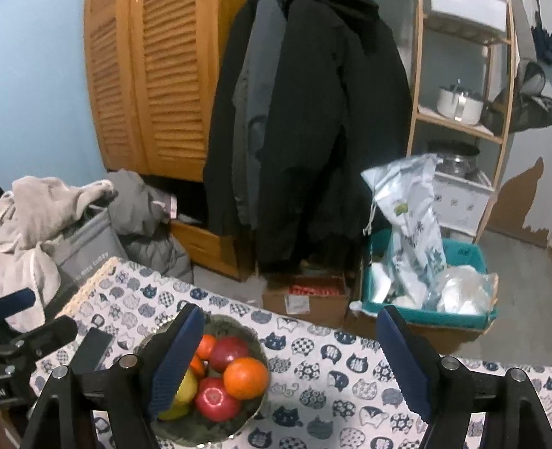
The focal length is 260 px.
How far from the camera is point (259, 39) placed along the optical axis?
50.5cm

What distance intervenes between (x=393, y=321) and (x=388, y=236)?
2.129 ft

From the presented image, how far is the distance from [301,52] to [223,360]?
0.600m

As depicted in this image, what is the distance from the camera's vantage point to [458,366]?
61 millimetres

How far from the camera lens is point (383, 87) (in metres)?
0.594

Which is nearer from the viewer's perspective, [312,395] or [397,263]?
[312,395]

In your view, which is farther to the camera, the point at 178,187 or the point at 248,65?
the point at 178,187

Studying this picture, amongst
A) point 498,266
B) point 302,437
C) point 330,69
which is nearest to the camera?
point 302,437

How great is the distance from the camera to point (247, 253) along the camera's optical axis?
1.005 meters

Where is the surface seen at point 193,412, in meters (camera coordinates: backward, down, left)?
(-0.331, 0.299, 0.139)

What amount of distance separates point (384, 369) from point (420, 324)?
19.6 cm

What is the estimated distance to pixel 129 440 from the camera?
0.040 metres

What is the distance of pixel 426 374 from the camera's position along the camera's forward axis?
0.062m

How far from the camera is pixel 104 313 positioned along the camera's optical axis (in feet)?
1.599

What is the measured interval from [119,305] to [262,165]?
1.499 feet

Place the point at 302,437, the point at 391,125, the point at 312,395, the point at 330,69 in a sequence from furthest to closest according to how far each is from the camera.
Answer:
the point at 391,125, the point at 330,69, the point at 312,395, the point at 302,437

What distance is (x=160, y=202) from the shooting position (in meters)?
0.951

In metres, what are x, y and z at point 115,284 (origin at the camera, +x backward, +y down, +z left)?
(-0.545, 0.139, 0.394)

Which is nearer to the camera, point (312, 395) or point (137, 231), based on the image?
point (312, 395)

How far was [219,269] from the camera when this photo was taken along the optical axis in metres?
1.043

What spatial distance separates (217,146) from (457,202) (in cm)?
68.8

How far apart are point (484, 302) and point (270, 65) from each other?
0.736 m

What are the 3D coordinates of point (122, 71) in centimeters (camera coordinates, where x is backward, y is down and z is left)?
(-72.1, -56.2, 56.6)
